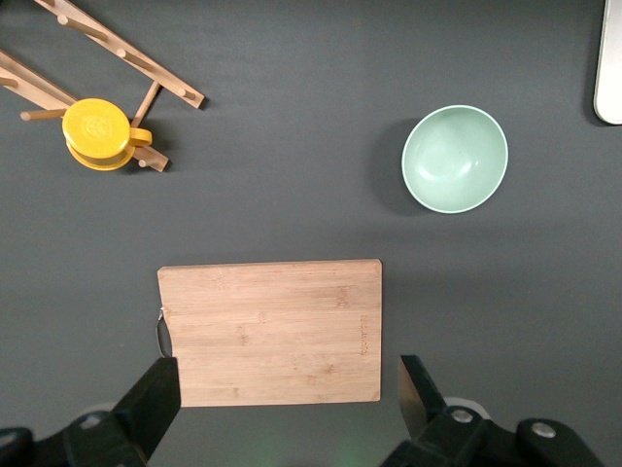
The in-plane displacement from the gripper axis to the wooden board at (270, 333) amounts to 57 mm to the left and 121 mm down.
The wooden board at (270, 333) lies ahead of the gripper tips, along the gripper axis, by 407 mm.
